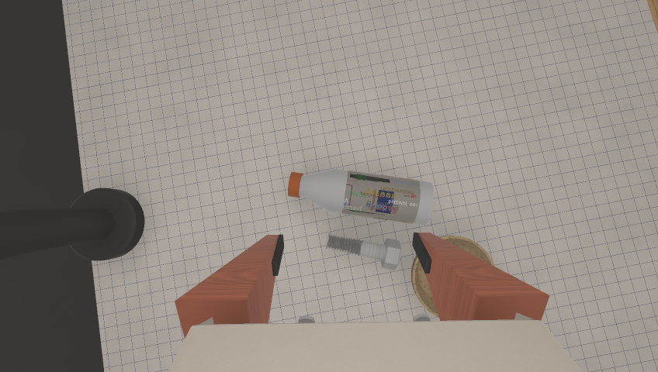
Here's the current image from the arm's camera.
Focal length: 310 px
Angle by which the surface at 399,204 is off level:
16 degrees
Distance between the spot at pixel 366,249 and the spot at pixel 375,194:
6.8 centimeters
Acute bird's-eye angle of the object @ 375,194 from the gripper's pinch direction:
9 degrees
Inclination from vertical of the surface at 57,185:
0 degrees
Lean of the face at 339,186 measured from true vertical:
83 degrees
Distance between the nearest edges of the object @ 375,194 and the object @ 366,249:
2.2 centimeters
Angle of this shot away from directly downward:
6 degrees
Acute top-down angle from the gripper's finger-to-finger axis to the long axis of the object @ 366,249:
12 degrees
